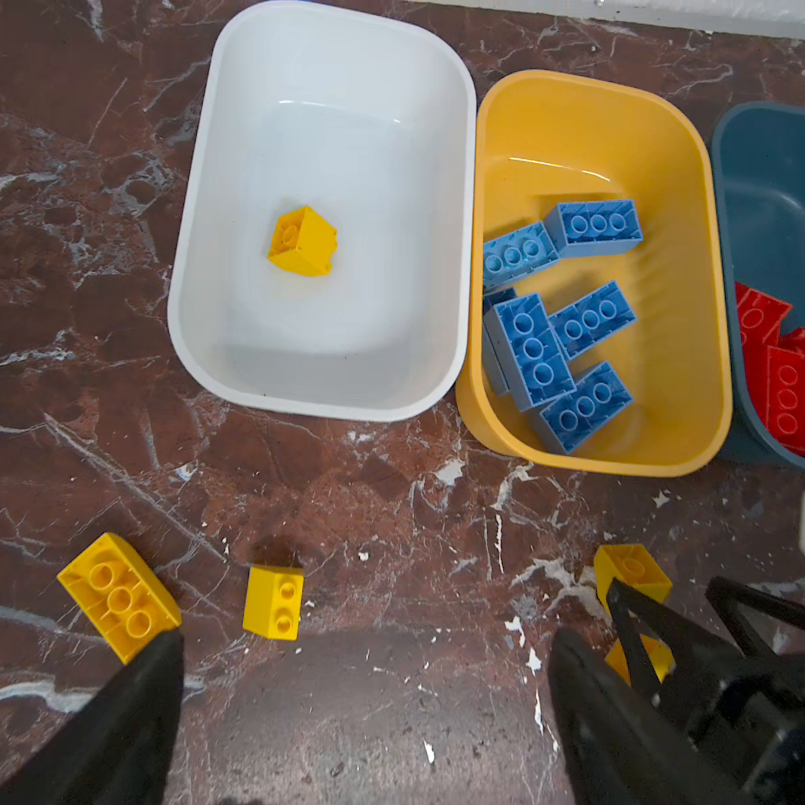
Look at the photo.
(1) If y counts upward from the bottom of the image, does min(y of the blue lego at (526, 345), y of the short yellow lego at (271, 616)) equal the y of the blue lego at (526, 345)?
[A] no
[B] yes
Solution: A
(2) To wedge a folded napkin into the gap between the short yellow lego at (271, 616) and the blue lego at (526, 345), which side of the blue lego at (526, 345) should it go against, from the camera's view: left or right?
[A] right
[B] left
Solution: B
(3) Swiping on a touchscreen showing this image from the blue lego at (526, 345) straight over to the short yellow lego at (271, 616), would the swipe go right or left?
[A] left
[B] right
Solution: A
